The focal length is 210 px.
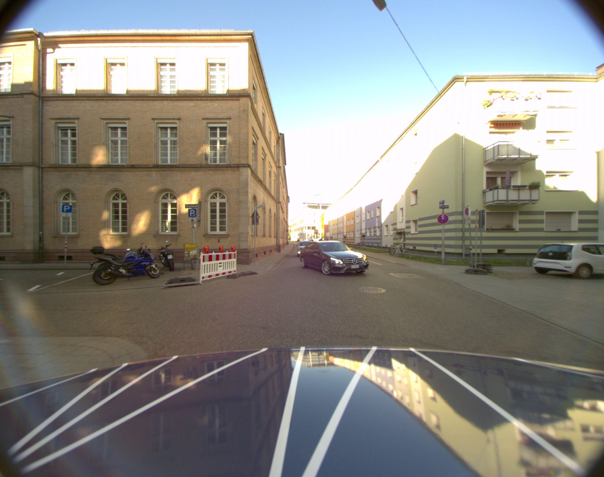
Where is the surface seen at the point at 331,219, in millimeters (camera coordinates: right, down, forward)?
(9043, -6695, 67737)

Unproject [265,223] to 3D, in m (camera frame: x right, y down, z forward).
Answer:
(-3.21, -1.52, 18.26)

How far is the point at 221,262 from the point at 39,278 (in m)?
8.40

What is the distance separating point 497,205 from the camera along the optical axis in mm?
13325

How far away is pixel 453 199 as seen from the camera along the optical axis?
47.3 feet

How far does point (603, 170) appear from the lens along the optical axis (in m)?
13.9

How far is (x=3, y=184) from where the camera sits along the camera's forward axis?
1242 cm

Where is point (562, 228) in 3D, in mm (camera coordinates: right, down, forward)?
(17692, -814, 14489)

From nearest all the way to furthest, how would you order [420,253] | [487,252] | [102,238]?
[102,238], [487,252], [420,253]

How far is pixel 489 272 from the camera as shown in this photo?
9.88m

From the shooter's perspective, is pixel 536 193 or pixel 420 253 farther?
pixel 420 253

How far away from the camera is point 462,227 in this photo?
14189 millimetres

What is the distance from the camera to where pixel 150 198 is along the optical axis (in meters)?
12.7

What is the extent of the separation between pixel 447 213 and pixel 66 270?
2296 cm

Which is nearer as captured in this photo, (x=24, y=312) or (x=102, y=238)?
(x=24, y=312)

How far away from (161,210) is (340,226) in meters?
47.4

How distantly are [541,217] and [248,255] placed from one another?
19339mm

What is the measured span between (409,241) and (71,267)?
81.7 feet

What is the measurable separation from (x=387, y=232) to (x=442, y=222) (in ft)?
47.2

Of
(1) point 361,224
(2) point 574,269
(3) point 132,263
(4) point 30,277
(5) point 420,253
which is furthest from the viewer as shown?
(1) point 361,224

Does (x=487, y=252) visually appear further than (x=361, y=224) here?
No

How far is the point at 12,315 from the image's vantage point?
4856 millimetres

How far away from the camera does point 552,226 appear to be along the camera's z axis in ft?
47.5
